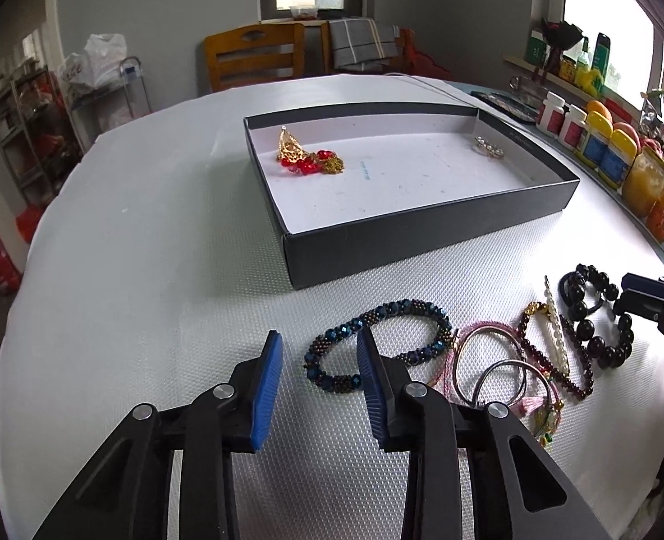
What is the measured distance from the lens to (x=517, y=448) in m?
0.049

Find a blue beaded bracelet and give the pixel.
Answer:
(416, 309)

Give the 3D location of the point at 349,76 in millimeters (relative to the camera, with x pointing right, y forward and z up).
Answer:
(40, 486, 409)

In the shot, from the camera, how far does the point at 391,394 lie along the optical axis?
74 mm

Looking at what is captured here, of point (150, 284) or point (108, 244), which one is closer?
point (150, 284)

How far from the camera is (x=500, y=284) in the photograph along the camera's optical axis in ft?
0.504

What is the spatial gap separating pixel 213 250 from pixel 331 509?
0.158 meters

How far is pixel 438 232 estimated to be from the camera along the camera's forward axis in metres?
0.154

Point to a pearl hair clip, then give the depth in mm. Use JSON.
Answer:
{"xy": [556, 329], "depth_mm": 124}

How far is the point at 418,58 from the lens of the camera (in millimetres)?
911

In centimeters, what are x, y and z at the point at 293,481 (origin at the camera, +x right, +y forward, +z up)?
(-1.5, 8.8, -8.6)

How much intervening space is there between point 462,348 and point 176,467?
14.6 centimetres

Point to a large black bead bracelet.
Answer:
(592,316)

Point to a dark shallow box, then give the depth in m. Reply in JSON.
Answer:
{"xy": [434, 225], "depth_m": 0.146}

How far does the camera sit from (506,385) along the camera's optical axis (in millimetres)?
113

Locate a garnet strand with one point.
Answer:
(578, 379)

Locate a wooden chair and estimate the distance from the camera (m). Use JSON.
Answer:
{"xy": [254, 56], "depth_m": 0.868}

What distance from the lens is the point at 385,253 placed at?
151mm

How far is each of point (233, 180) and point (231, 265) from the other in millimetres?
97

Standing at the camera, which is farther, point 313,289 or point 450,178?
point 450,178

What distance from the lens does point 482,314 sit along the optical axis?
0.140m

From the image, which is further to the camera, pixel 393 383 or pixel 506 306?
pixel 506 306

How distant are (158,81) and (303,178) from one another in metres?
1.155
